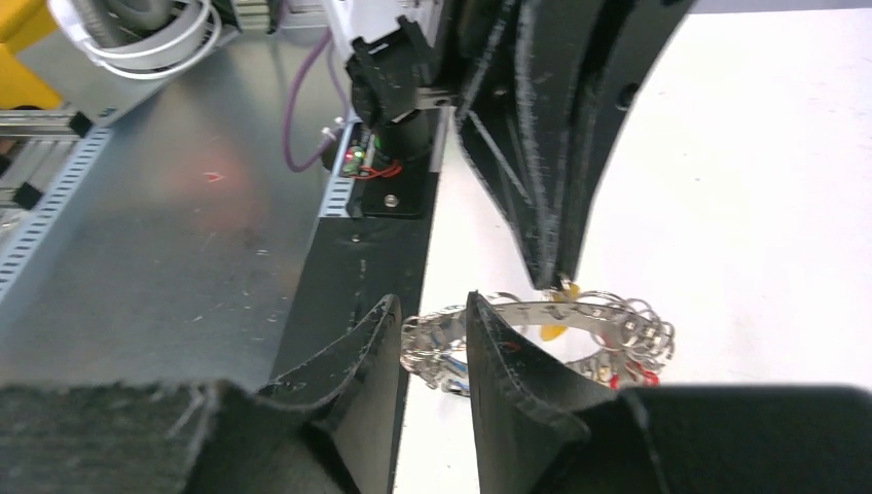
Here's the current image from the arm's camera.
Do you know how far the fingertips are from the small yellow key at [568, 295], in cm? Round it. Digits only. 7
